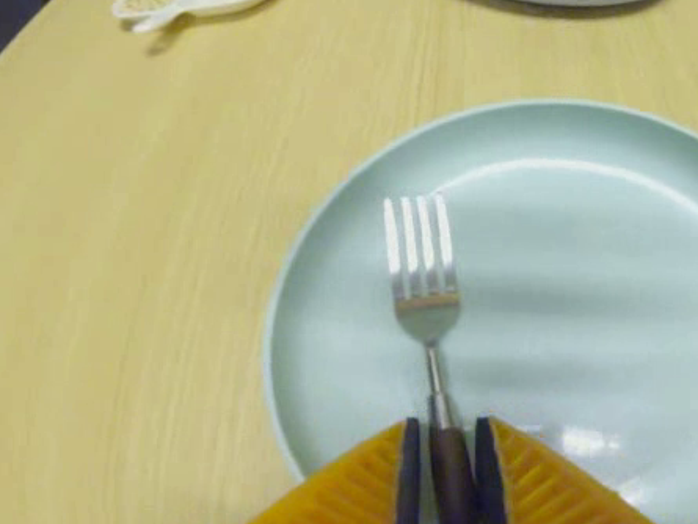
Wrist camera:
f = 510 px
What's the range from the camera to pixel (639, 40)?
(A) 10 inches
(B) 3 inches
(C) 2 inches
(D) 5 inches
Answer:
A
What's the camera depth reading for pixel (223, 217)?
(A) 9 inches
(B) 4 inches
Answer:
A
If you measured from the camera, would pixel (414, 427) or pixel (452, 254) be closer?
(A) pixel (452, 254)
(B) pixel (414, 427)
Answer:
B
